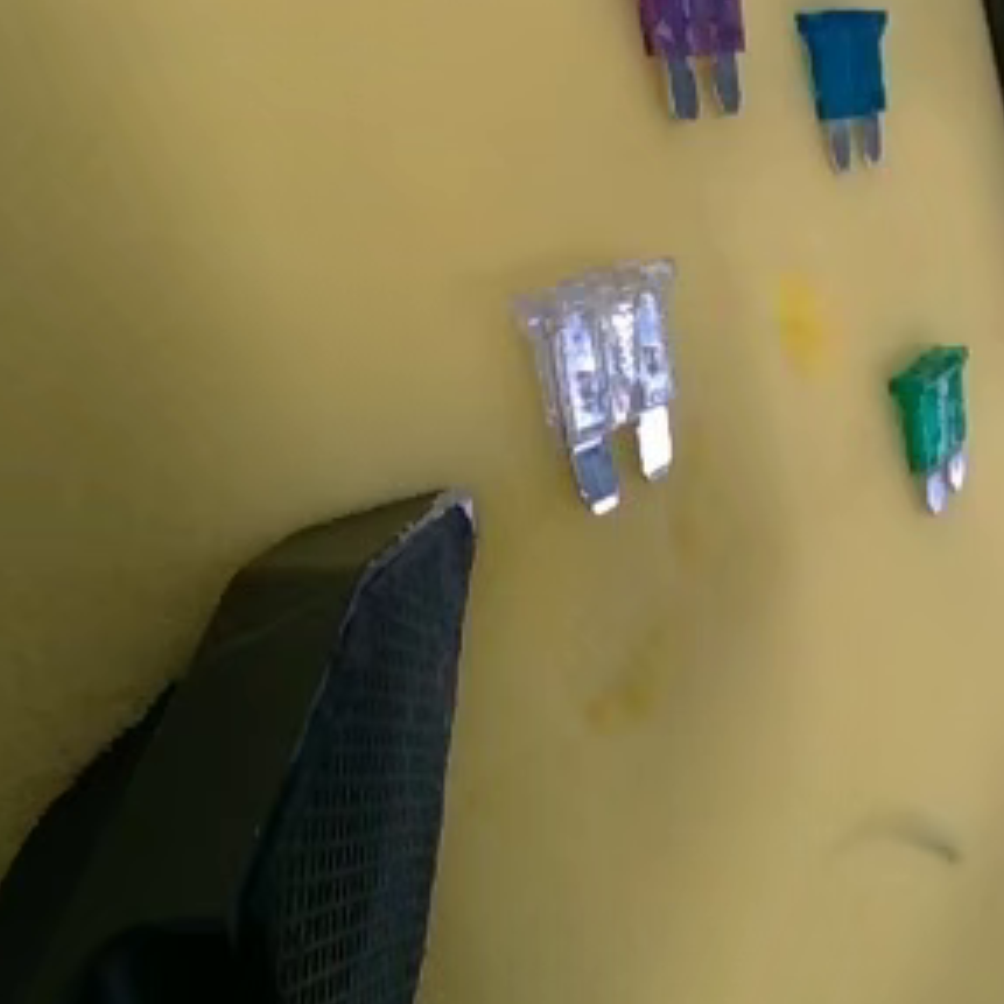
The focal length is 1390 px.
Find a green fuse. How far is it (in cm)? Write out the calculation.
Location: (928, 390)
Edge pixels: (925, 498), (929, 351)
Span in the image = √((929 - 925)² + (498 - 351)²) = 147 px
Physical span ≈ 1.9 cm
Distance from the camera = focal length × physical span / span in the image = 1390 × 1.9 / 147 = 18.0 cm
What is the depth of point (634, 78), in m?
0.13
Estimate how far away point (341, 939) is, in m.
0.07
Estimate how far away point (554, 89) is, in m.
0.12
